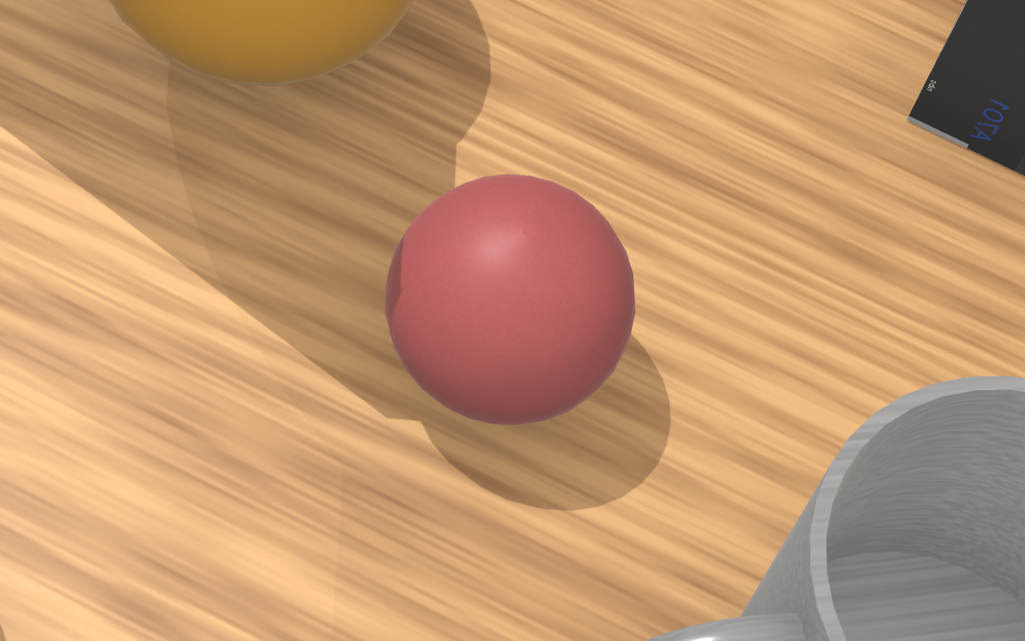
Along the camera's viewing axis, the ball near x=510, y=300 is 43.1 cm out.
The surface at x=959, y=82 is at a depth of 51.4 cm.
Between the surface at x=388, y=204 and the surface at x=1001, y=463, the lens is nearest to the surface at x=1001, y=463.
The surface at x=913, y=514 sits 44.9 cm from the camera.
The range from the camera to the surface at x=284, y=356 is 47.3 cm.
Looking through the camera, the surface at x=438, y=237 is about 43.9 cm away.
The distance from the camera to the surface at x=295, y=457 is 46.1 cm.
